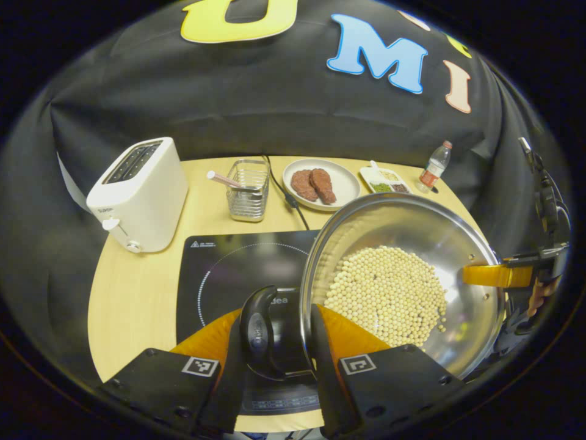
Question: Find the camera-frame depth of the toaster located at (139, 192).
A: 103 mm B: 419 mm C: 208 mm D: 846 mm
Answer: C

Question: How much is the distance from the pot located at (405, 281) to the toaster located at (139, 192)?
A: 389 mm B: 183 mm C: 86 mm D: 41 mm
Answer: A

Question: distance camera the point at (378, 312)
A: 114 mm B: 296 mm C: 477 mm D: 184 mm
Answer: D

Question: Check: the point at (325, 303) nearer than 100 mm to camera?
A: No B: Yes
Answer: A

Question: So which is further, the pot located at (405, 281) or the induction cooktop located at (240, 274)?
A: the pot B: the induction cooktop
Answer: B

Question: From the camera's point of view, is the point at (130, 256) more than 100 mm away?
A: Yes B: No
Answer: A

